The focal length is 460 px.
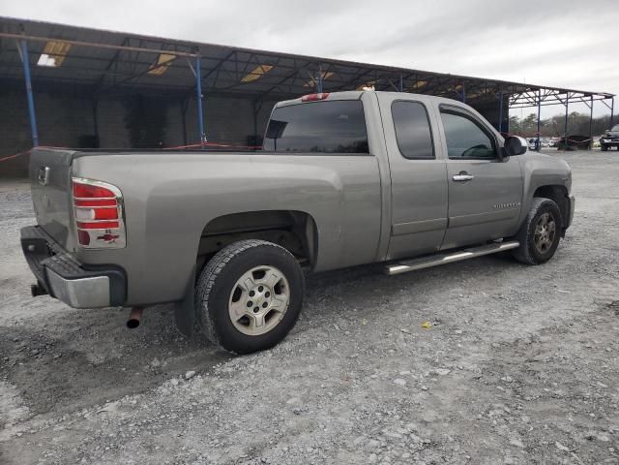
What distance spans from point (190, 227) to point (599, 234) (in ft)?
20.6

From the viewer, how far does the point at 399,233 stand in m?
3.80

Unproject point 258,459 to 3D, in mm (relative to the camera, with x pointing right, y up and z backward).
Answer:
(-230, -1029, -2100)

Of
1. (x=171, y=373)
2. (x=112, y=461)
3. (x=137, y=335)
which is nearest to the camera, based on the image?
(x=112, y=461)

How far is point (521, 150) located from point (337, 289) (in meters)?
2.28

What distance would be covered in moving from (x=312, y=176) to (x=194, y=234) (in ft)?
3.08

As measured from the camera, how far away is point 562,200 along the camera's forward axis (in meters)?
5.53

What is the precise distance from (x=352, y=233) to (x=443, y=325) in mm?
1006

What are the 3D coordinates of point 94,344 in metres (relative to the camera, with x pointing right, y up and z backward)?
(-1.56, -0.81, -3.35)

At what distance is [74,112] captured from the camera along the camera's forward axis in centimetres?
2277

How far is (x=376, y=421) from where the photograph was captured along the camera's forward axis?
2352 millimetres

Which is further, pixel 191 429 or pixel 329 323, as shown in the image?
pixel 329 323

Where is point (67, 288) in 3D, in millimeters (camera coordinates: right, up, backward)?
(-1319, -303, -2520)

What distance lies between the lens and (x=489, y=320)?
145 inches

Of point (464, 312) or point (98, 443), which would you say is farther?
point (464, 312)

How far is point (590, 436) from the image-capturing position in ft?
7.23

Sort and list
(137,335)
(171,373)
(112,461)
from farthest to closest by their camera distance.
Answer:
(137,335) > (171,373) > (112,461)

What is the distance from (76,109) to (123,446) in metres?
24.2

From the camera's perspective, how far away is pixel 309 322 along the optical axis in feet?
12.1

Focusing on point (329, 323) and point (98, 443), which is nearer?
point (98, 443)

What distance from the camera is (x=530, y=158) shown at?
16.5ft

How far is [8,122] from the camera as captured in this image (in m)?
21.0

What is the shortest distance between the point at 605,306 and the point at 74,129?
24.3 m
